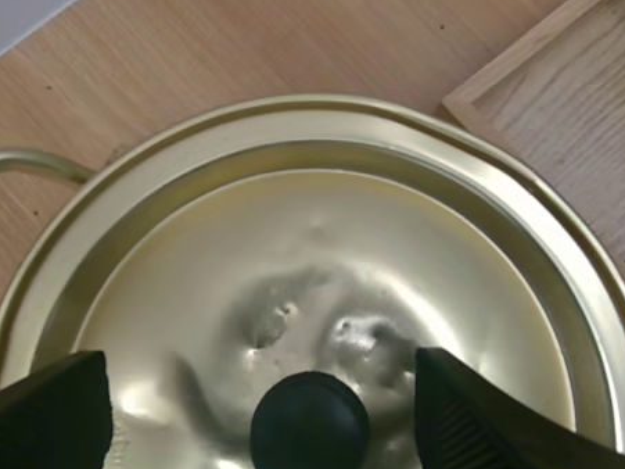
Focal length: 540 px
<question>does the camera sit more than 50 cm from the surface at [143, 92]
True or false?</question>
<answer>False.</answer>
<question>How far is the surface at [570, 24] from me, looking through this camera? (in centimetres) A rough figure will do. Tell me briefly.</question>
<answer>Somewhere near 20 cm.</answer>
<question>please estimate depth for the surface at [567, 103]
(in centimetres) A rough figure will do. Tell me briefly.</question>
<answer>Estimated at 21 cm.</answer>
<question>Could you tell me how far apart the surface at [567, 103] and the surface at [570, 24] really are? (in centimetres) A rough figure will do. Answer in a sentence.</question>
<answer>They're about 3 cm apart.</answer>
